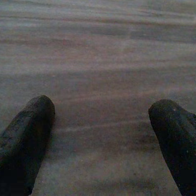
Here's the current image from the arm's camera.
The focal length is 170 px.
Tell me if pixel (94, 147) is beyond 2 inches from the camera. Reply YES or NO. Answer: YES
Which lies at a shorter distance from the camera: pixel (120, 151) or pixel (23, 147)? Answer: Pixel (23, 147) is closer.
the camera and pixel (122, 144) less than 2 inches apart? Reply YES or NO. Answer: NO
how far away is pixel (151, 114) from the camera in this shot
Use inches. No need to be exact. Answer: The camera is 4 inches from pixel (151, 114).
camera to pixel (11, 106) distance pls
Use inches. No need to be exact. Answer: I'd estimate 4 inches.
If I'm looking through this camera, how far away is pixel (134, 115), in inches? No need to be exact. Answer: The camera is 4 inches from pixel (134, 115).
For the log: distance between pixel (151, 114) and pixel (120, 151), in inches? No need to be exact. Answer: Around 1 inch.
